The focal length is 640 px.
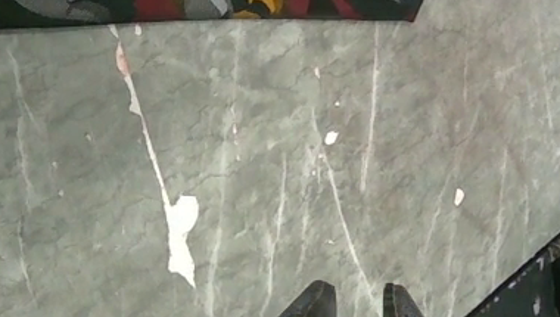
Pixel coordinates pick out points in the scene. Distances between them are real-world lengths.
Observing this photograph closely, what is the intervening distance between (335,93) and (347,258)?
0.076 m

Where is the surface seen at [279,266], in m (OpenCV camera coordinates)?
(0.000, 0.045, 0.268)

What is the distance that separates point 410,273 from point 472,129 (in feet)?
0.307

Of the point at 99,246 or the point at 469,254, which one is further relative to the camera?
the point at 469,254

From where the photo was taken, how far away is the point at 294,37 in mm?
269

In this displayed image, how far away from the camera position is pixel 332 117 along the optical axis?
11.19 inches

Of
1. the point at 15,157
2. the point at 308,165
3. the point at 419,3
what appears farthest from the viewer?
the point at 419,3

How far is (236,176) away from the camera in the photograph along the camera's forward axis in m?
0.253

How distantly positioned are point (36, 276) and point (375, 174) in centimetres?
15.8

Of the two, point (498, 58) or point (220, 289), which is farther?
point (498, 58)

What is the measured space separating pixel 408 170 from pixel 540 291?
0.576 ft

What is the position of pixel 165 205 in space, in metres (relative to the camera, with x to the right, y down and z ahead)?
(-0.039, 0.017, 0.234)

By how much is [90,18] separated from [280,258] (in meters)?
0.117

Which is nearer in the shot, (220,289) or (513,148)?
(220,289)

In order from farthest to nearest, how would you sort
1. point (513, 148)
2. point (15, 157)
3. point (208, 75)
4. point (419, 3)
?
point (513, 148) > point (419, 3) > point (208, 75) > point (15, 157)

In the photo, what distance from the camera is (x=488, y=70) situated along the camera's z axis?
14.34 inches

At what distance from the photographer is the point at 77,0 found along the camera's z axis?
207mm

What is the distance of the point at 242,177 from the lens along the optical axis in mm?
254

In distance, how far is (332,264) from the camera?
0.288 m

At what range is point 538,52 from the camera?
1.319 ft

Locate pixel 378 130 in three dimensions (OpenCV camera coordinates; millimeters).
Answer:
(47, -13, 304)

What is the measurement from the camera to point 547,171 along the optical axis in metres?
0.419
